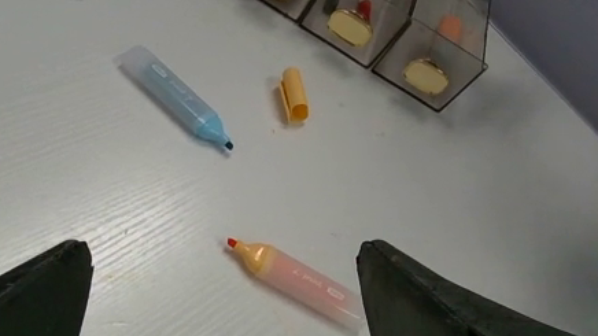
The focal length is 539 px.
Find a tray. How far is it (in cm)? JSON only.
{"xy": [466, 27], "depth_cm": 56.6}
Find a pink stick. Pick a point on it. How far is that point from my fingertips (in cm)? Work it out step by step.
Where the fingertips would meet: pixel (222, 250), depth: about 14.9 cm
Pink stick: pixel (295, 277), depth: about 34.1 cm
Forward = object depth - fingertip depth = 34.1 - 14.9 = 19.2 cm
Right of the fingertips: about 3.9 cm
Down from the fingertips: about 3.8 cm
Total distance = sqrt(forward^2 + right^2 + down^2) = sqrt(19.2^2 + 3.9^2 + 3.8^2) = 20.0 cm
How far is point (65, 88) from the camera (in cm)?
36.1
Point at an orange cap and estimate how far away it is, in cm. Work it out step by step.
Pixel: (292, 94)
Edges: (286, 70), (299, 124)
Size in the image = sqrt((299 - 286)^2 + (124 - 70)^2) = 56 px
Physical size: about 4.5 cm
Depth = focal length * physical size / size in the image = 539 * 4.5 / 56 = 43.3 cm
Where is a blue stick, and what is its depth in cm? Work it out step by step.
Pixel: (179, 99)
Edges: (126, 52), (233, 149)
Size in the image = sqrt((233 - 126)^2 + (149 - 52)^2) = 144 px
Physical size: about 10.5 cm
Depth = focal length * physical size / size in the image = 539 * 10.5 / 144 = 39.3 cm
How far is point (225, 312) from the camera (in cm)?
32.4
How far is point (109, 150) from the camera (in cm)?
35.0
